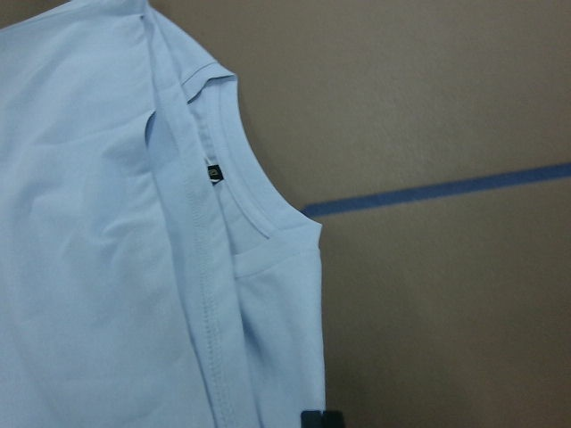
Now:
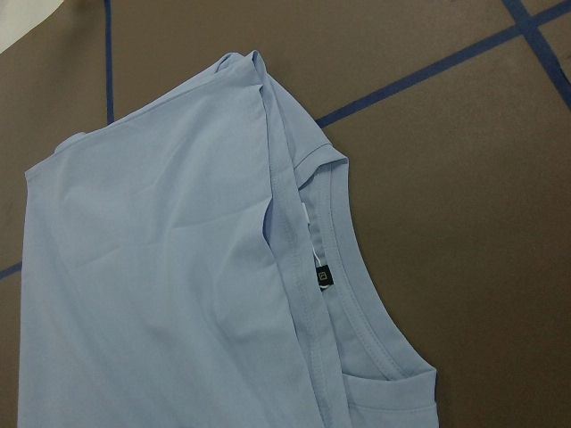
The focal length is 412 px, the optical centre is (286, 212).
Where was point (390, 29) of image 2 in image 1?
[543, 99]
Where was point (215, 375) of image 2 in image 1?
out of view
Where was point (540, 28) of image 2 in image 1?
out of view
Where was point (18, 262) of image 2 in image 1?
out of view
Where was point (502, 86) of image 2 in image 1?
out of view
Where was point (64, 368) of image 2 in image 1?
out of view
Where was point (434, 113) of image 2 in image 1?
out of view
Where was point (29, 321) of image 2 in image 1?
out of view
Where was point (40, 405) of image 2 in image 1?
out of view
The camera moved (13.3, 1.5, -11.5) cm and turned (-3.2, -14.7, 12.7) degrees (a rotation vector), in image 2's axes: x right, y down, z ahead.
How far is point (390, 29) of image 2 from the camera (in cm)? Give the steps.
Match in image 1: (543, 99)
Lens distortion: small
Without the rotation = (543, 99) rotated by (3.2, 14.7, -12.7) degrees = (685, -37)
Shift in x = 685 - 390 = 295 px
Pixels from centre = 685 - 286 = 399 px
Depth = (focal length × move right - pixels from centre × move ahead) / shift = (412 × 13.3 - 399 × (-11.5)) / 295 = (5479.6 - (-4588.5)) / 295 = 10068.1 / 295 = 34.1 cm
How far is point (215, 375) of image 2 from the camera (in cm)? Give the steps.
Match in image 1: out of view, so can't triangulate
Estimated depth ≈ 31.2 cm
